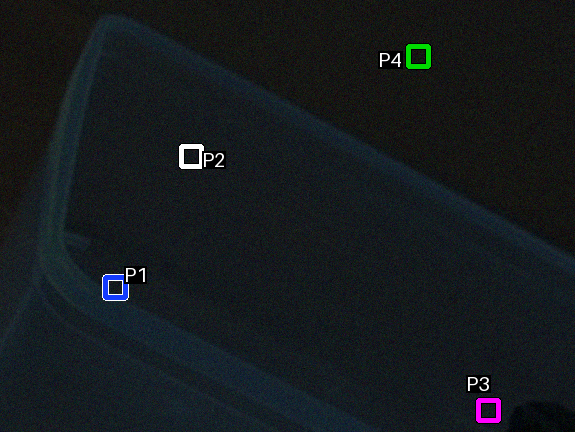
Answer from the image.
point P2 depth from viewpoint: 413 mm
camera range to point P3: 500 mm
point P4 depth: 686 mm
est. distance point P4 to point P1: 348 mm
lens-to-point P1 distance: 413 mm
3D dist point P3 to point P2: 198 mm
